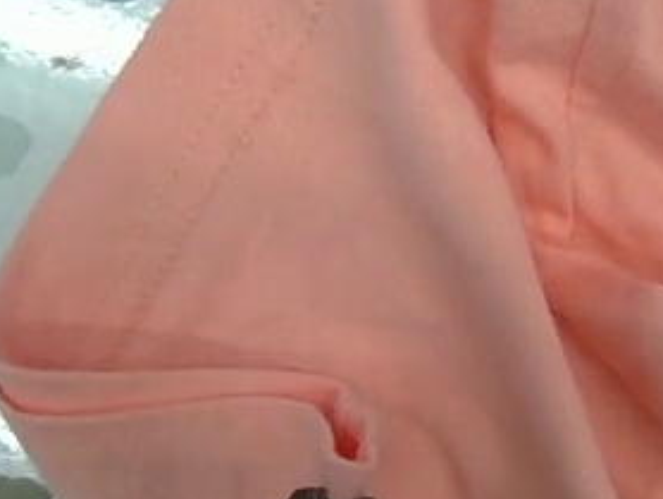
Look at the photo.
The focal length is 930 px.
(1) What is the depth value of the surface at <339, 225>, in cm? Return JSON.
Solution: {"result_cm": 16.1}
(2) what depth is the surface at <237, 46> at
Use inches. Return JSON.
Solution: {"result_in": 6.4}
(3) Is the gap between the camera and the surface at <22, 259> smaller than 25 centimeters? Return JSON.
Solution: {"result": true}
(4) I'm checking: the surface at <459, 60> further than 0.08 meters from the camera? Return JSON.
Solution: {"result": true}
